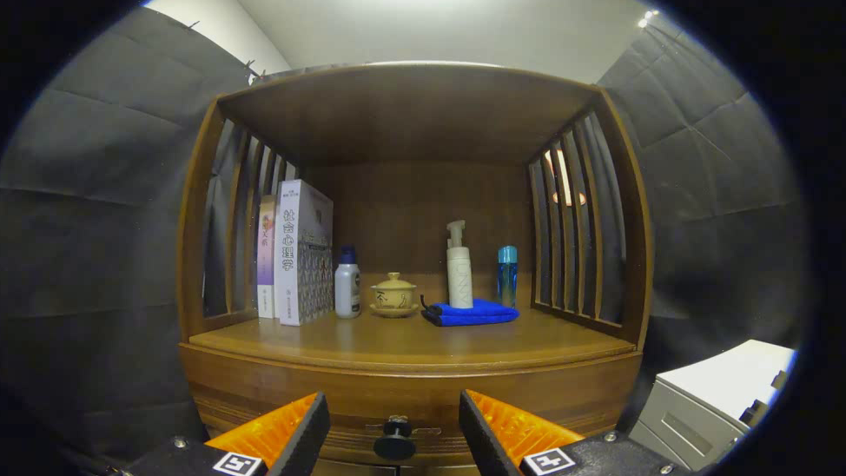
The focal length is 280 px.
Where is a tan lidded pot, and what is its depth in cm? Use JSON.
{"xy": [393, 294], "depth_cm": 46.9}
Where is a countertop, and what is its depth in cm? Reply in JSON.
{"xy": [400, 342], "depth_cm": 33.1}
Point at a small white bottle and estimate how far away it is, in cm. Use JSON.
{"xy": [348, 284], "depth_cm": 46.4}
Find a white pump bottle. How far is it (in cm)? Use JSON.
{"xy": [459, 268], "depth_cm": 49.8}
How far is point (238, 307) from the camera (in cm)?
40.0
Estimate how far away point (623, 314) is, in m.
0.251
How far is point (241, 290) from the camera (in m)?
0.409
